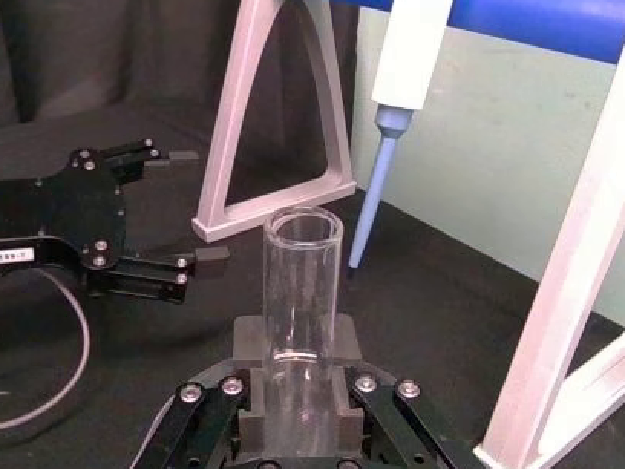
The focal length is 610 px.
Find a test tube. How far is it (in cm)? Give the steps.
Location: (297, 295)
Edges: (265, 331), (333, 331)
Span in the image = 333 − 265 = 68 px
Physical span ≈ 1.6 cm
Distance from the camera = focal length × physical span / span in the image = 610 × 1.6 / 68 = 14.4 cm
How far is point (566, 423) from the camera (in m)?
0.33
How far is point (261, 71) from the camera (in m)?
0.87
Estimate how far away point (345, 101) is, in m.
0.92
